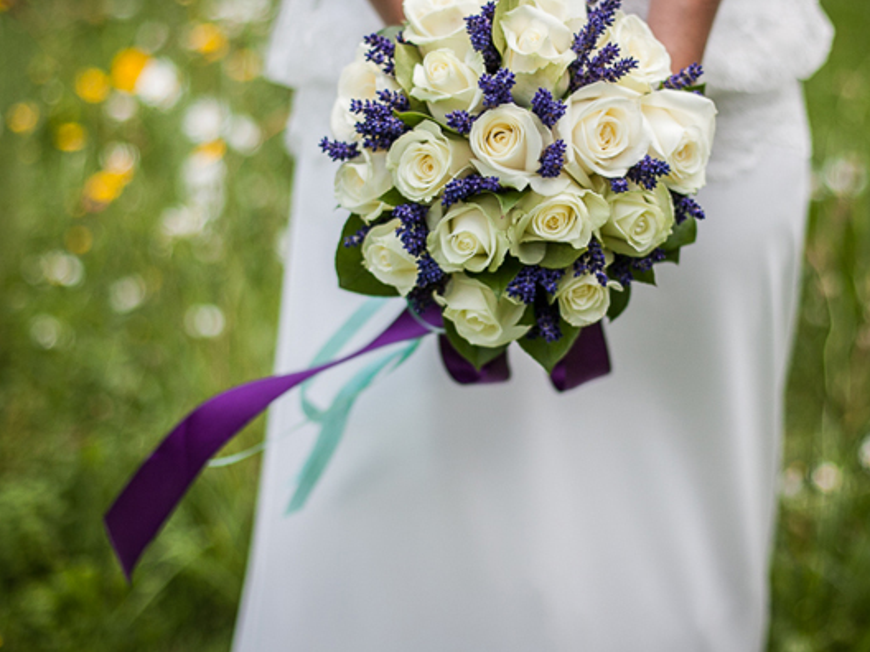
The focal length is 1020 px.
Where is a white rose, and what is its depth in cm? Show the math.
Position in the image: (681, 135)
Opposite edges: (671, 89), (694, 191)
Apparent size = sqrt((694 - 671)^2 + (191 - 89)^2) = 105 px
Actual size ≈ 6.1 cm
Depth = focal length * actual size / apparent size = 1020 * 6.1 / 105 = 59.3 cm
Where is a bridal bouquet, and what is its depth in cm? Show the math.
Position in the image: (481, 200)
Opposite edges: (126, 570), (645, 27)
Apparent size = sqrt((645 - 126)^2 + (570 - 27)^2) = 751 px
Actual size ≈ 42.9 cm
Depth = focal length * actual size / apparent size = 1020 * 42.9 / 751 = 58.3 cm
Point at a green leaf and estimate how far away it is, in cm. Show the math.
Position in the image: (356, 265)
Opposite edges: (343, 226), (371, 295)
Apparent size = sqrt((371 - 343)^2 + (295 - 226)^2) = 74 px
Actual size ≈ 4.7 cm
Depth = focal length * actual size / apparent size = 1020 * 4.7 / 74 = 64.8 cm
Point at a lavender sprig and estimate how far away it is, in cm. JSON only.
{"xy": [597, 25], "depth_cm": 58.7}
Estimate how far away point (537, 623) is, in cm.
80.8
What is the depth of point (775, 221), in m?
0.831
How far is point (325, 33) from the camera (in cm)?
77.6
